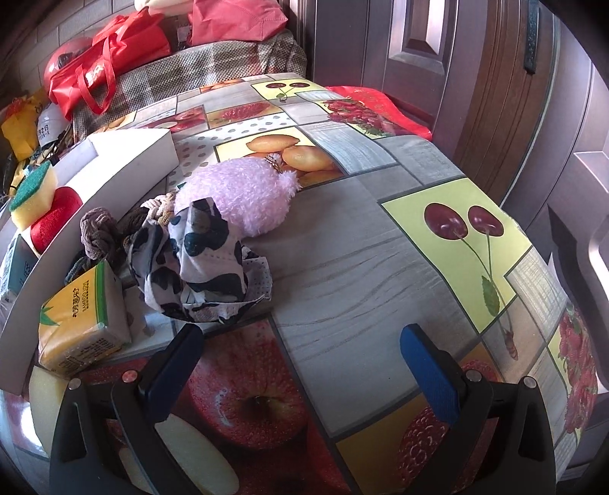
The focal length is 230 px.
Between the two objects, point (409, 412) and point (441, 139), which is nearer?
point (409, 412)

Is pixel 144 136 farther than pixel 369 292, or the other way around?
pixel 144 136

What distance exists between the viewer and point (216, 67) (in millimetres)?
444

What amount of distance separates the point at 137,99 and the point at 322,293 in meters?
0.737

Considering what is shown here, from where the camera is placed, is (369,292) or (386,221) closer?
(369,292)

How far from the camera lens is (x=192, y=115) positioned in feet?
1.003

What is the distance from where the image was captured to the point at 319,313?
121 mm

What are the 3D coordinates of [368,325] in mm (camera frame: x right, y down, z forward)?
(34, 35, 116)

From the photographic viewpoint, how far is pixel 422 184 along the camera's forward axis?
18.7cm

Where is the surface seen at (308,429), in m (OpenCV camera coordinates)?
(0.002, 0.076, 0.086)

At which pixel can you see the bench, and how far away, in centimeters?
(342, 248), 14.7 centimeters

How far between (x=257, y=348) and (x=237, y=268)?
0.136ft

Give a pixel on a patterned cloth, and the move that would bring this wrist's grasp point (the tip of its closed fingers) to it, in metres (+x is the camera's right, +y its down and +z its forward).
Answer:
(198,259), offset (-0.042, -0.036, -0.044)

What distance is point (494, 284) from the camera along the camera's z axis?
4.99 inches

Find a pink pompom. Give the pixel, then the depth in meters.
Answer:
(243, 194), 0.121 meters

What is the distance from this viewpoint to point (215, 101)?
0.342m

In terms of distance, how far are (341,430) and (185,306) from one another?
0.090 metres

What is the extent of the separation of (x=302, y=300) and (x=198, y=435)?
0.295 feet

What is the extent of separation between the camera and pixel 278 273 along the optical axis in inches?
5.33

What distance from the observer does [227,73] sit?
1.526 ft
